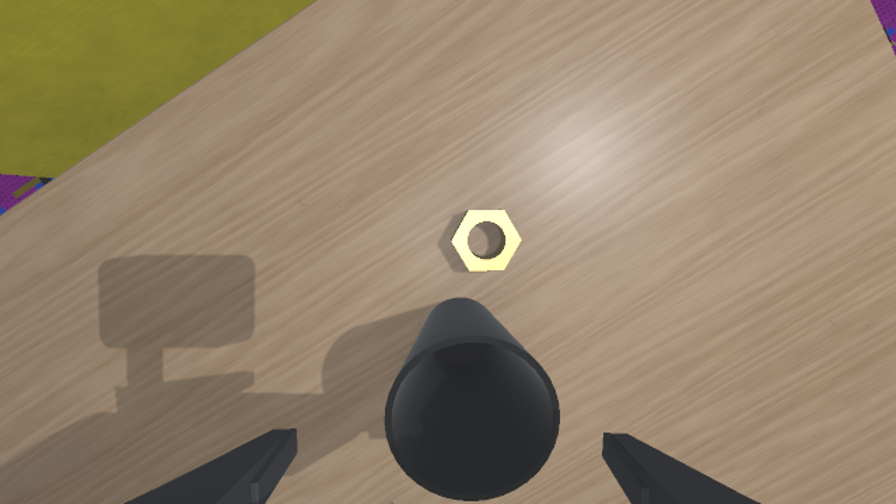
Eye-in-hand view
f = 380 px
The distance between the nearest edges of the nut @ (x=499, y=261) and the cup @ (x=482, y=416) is 2.0cm.
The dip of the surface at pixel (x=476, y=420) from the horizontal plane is 84°.
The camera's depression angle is 83°.
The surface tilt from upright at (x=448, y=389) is 6°.
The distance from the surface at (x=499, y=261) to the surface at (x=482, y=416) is 9.2cm.
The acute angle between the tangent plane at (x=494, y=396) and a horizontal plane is 84°.
